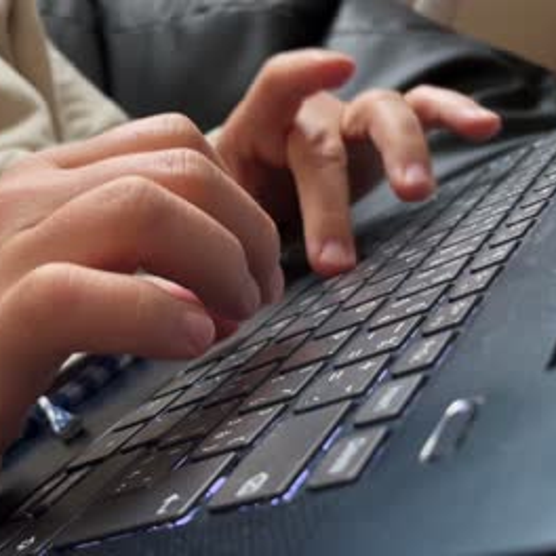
the depth at the point at [13, 249]? Roughly is fine. Reply in plain English.
=> Looks like 13 inches.
What's the camera's distance to the black key @ [146, 504]? Roughly is fine. Reply in plain English.
=> Maybe 11 inches.
Estimate how far from the lens the point at [205, 241] is. Roughly is fine. Reply in plain English.
=> Roughly 13 inches.
Roughly how far is the black key @ [146, 504] from the point at [13, 249] in the actual scene? Roughly is fine. Reply in plain English.
=> That's roughly 3 inches.
Say the depth of the point at [47, 293]. Roughly is fine. Reply in plain English.
=> Depth: 13 inches.
